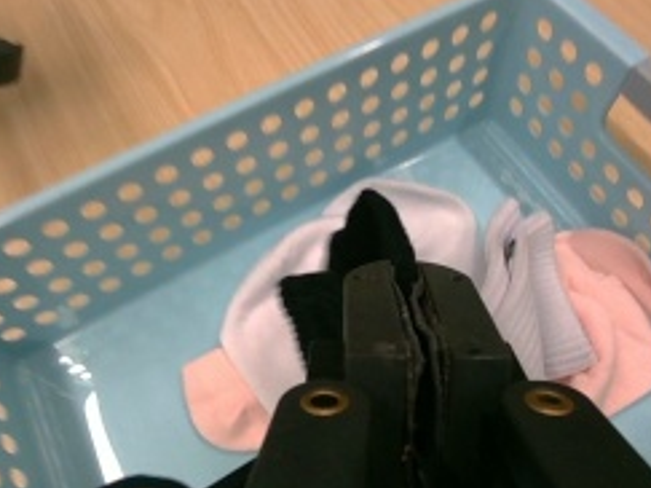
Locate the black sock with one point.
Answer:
(371, 231)

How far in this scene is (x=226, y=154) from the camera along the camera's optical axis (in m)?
0.234

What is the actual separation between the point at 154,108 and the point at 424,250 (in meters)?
0.176

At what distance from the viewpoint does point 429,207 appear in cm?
27.5

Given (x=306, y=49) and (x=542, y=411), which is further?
(x=306, y=49)

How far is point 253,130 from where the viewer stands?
232 mm

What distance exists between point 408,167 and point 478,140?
0.132ft

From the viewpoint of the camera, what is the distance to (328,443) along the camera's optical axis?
0.064 meters

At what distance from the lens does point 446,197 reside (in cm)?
27.3

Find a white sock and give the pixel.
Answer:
(274, 304)

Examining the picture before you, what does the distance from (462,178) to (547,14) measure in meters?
0.085

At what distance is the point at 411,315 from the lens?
0.097 meters

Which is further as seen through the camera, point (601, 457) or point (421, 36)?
point (421, 36)

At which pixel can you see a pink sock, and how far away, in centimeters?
[633, 317], 23.8 centimeters

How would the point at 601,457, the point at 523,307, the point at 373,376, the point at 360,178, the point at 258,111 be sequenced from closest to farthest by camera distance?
the point at 601,457
the point at 373,376
the point at 523,307
the point at 258,111
the point at 360,178

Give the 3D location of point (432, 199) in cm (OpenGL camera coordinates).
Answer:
(5.1, 2.1, -27.6)

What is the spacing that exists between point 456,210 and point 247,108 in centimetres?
10.9

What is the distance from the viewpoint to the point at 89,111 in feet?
1.114

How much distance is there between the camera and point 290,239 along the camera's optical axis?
260mm

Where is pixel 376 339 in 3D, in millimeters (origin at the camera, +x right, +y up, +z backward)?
(7, -14, -83)
